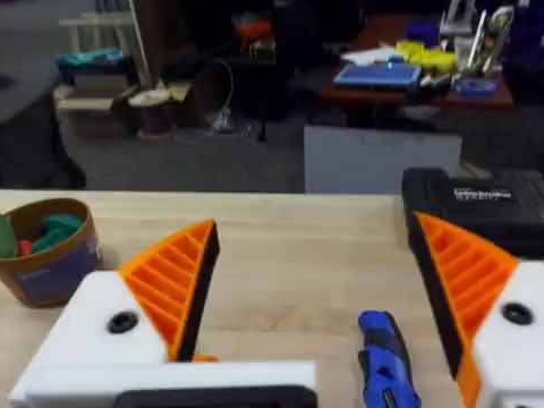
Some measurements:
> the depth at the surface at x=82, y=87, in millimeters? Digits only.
3510
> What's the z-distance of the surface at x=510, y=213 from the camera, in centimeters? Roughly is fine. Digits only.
58
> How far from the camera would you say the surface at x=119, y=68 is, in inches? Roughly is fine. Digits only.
132
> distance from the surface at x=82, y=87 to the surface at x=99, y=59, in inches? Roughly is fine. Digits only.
11
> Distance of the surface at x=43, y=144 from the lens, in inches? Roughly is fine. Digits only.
59
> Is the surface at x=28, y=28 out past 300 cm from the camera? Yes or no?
Yes
